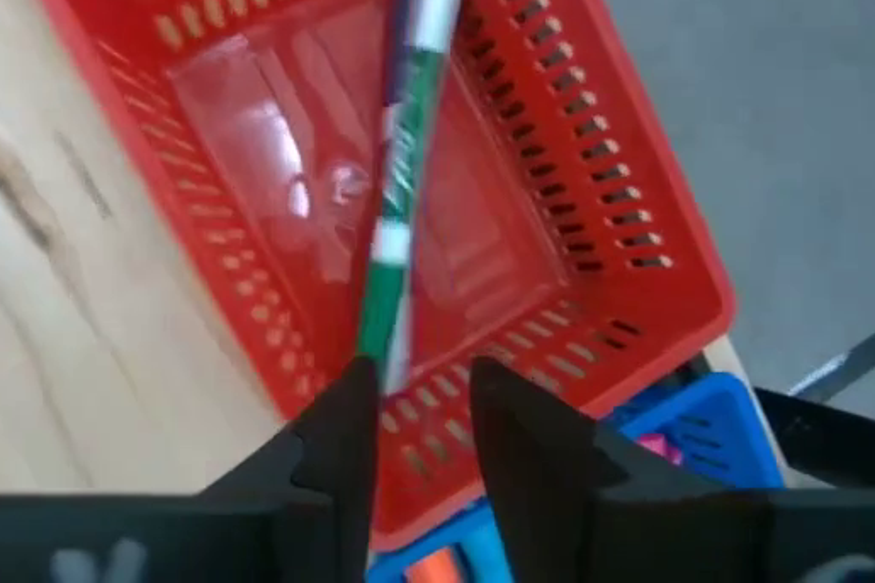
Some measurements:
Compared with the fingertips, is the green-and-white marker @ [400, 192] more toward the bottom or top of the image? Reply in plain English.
The green-and-white marker @ [400, 192] is nearer the top of the image than the fingertips.

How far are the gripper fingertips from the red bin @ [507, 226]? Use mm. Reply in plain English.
The red bin @ [507, 226] lies roughly 95 millimeters from the fingertips.

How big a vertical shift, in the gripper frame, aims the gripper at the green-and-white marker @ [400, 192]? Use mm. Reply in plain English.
Aligning the fingers with the green-and-white marker @ [400, 192], as seen in the wrist camera, takes a vertical move of 23 millimeters up.

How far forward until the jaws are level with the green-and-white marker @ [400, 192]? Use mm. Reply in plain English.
Projected onto the approach axis, the distance from the fingertips to the green-and-white marker @ [400, 192] comes to 63 millimeters.

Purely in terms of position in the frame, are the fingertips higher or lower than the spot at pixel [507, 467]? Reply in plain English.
The fingertips are higher in the frame.

